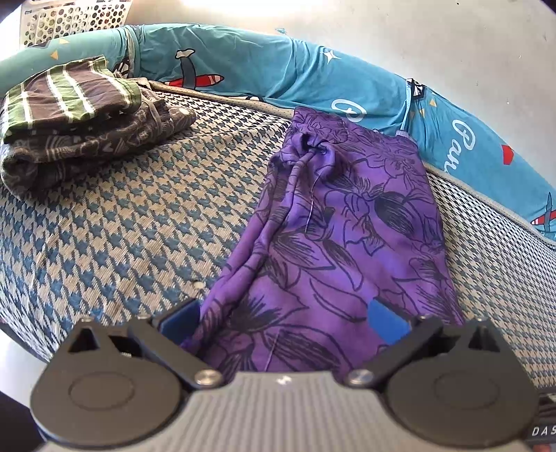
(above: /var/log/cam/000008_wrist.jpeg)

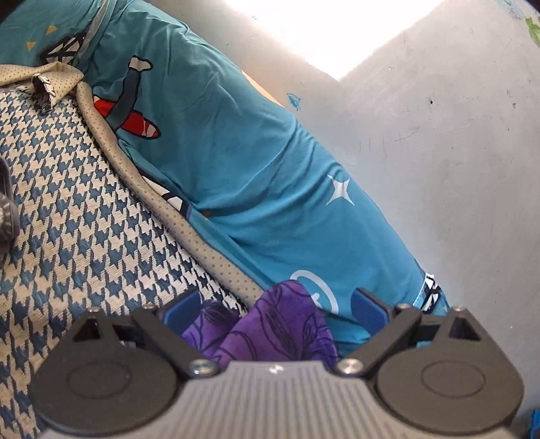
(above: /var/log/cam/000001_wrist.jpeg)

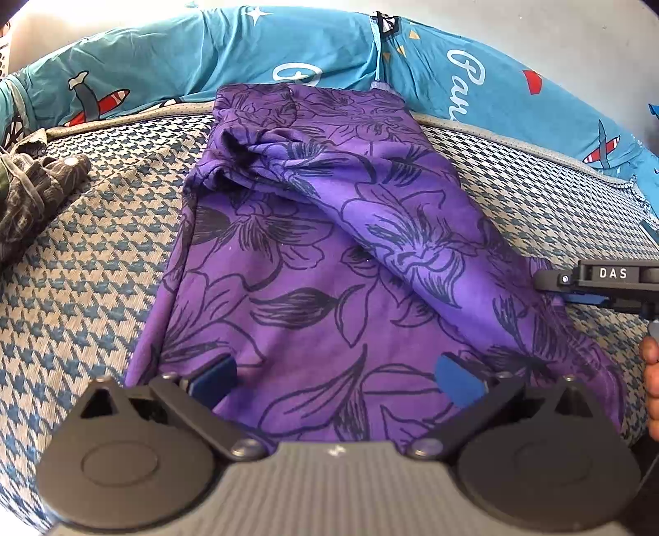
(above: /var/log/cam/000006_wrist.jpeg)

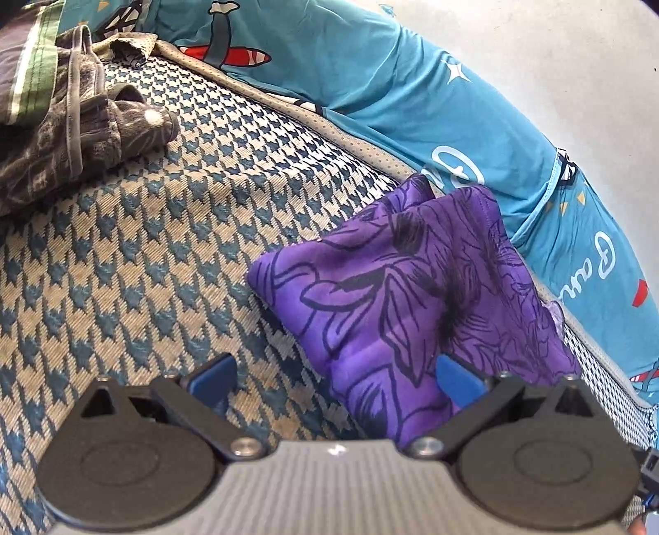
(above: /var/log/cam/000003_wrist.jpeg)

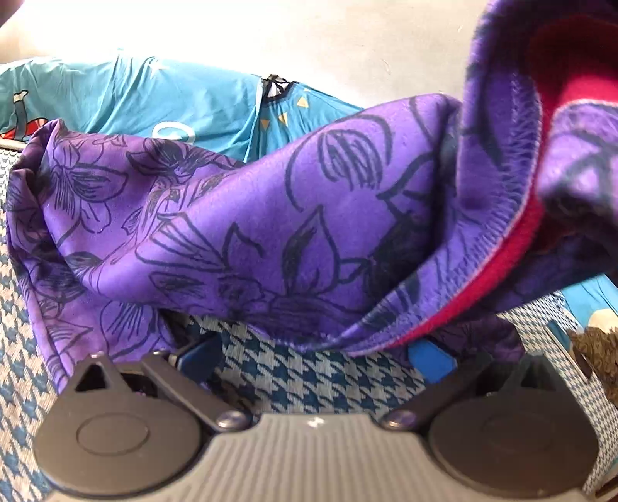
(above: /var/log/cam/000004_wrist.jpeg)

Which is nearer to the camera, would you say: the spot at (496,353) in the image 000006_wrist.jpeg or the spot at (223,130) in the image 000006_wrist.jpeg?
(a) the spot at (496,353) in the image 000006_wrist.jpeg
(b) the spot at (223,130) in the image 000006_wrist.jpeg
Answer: a
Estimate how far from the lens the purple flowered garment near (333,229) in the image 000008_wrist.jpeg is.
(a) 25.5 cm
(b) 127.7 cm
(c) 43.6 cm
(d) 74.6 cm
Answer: a
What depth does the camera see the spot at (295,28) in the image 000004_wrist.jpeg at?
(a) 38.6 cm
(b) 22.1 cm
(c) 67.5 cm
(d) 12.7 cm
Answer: a
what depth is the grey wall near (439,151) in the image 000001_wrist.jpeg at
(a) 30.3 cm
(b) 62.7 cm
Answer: a
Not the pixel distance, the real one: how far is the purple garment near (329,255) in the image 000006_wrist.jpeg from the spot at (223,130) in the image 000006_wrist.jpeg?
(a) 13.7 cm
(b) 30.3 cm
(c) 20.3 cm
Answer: a
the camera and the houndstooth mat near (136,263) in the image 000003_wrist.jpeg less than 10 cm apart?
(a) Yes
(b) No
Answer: b
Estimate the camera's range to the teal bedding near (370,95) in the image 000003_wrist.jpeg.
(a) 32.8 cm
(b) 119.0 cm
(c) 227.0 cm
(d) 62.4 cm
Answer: a
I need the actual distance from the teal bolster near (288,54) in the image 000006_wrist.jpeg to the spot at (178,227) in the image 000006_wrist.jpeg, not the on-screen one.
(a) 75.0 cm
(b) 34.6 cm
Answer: b
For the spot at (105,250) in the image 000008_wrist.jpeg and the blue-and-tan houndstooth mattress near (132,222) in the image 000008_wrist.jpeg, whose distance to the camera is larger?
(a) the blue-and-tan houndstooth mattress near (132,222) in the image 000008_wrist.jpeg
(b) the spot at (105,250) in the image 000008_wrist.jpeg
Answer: a
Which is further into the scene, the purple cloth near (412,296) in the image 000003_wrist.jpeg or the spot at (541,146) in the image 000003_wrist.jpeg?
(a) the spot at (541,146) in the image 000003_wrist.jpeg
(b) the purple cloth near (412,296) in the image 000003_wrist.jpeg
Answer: a
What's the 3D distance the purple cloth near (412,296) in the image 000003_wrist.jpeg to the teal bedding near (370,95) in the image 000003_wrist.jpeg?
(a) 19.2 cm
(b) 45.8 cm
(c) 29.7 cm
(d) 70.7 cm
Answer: c
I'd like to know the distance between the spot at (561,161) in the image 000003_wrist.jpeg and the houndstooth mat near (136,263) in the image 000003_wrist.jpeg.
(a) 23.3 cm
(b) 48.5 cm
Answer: b
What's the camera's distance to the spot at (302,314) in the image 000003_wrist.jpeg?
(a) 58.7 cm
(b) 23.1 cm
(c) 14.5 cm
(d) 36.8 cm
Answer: c
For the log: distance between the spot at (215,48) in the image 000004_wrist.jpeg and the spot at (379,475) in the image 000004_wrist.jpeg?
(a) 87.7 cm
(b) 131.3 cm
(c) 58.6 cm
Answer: c
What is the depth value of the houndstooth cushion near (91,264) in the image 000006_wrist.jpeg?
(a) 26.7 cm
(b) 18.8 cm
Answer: b
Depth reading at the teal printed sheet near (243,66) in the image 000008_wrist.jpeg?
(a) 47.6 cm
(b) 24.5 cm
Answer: a
